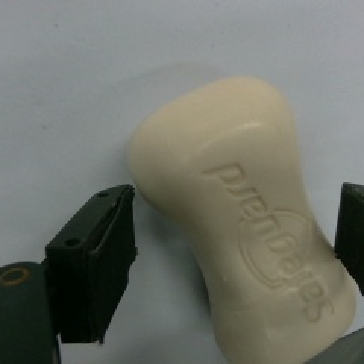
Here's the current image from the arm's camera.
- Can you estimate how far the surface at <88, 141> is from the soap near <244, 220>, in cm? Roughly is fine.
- ~6 centimetres
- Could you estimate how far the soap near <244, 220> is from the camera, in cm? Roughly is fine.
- ~8 centimetres
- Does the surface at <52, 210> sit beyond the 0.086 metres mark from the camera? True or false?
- true
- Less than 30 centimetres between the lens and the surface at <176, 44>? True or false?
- true
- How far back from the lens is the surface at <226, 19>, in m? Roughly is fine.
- ~0.11 metres
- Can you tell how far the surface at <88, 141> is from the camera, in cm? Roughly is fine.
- ~11 centimetres
